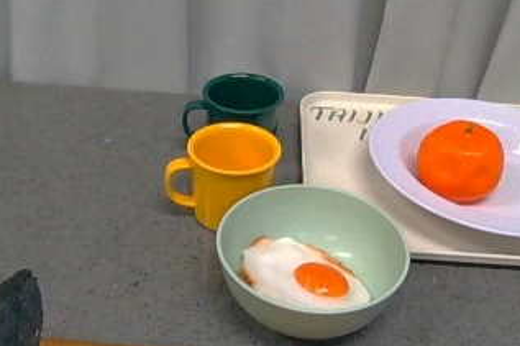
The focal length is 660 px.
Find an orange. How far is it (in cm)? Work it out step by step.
Location: (463, 153)
Edges: (417, 161), (502, 161)
Size in the image = 502 - 417 = 85 px
Actual size ≈ 7.2 cm
Depth = focal length * actual size / size in the image = 660 * 7.2 / 85 = 55.9 cm
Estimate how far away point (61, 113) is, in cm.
70.3
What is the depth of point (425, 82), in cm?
72.7
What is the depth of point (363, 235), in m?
0.492
